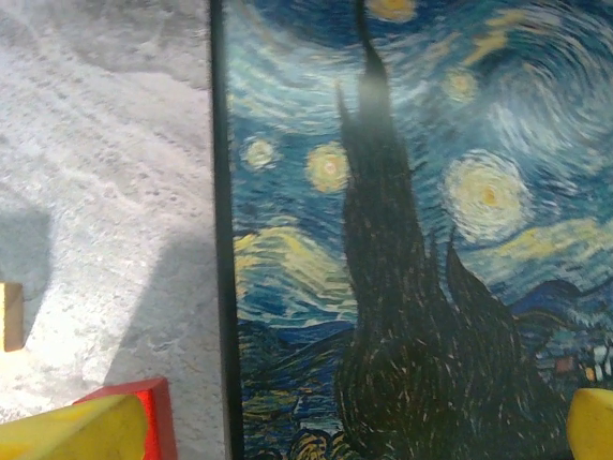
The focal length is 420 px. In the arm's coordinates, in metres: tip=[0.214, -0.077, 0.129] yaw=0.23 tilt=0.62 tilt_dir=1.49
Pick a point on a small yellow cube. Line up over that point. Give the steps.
Small yellow cube: pixel (9, 315)
Going straight down, the gripper lands at: (330, 392)
Gap right in the image ≈ -0.125 m
Gap up in the image ≈ 0.022 m
Image right, in the arm's axes = (cos(yaw), sin(yaw)) = (cos(0.23), sin(0.23)) = (0.974, 0.228)
Image up, in the arm's axes = (-sin(yaw), cos(yaw)) = (-0.228, 0.974)
Move = gap right × image right + gap up × image up = -0.125 × (0.974, 0.228) + 0.022 × (-0.228, 0.974) = (-0.127, -0.007) m
Target = tip + move = (0.214, -0.077) + (-0.127, -0.007) = (0.087, -0.084) m
Distance to move = √((-0.127)² + (-0.007)²) = 0.127 m
Lined up already (within 0.02 m)? 0.127 ≥ 0.02, so no
